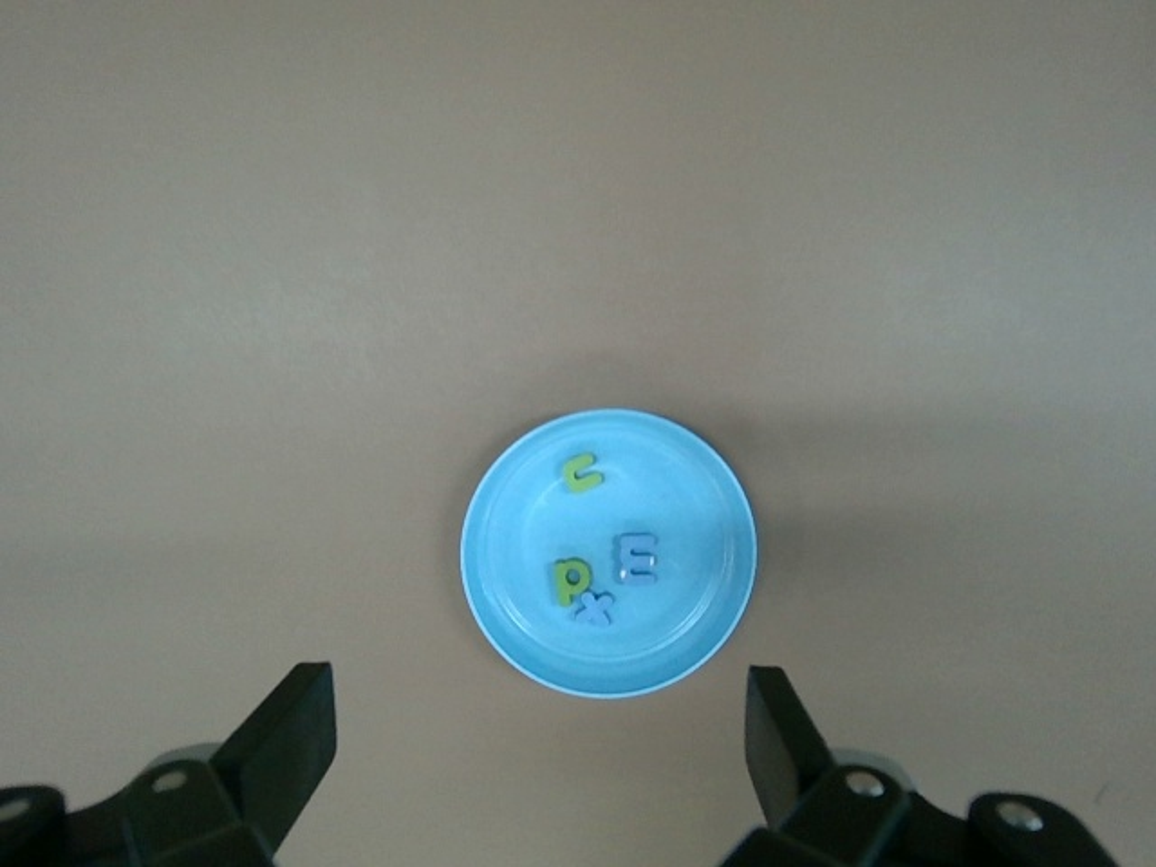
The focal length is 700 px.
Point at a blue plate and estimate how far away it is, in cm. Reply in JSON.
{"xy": [607, 533], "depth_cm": 49.1}
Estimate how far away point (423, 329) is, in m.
0.477
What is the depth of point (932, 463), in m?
0.499
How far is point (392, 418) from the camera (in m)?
0.482
